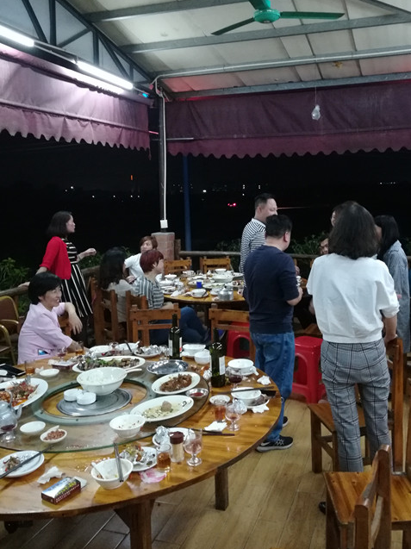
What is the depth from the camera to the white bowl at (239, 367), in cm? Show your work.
Edges: (227, 365), (255, 369)
True size across the line of sight ≈ 16.4 cm
Size in the image = √((255 - 227)² + (369 - 365)²) = 28 px
Focal length ≈ 520 px
Distance = focal length · true size / size in the image = 520 · 16.4 / 28 = 304.6 cm
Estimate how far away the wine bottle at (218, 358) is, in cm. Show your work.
Edges: (216, 330), (218, 387)
True size across the line of sight ≈ 30.6 cm
Size in the image = √((218 - 216)² + (387 - 330)²) = 57 px
Distance = focal length · true size / size in the image = 520 · 30.6 / 57 = 279.2 cm
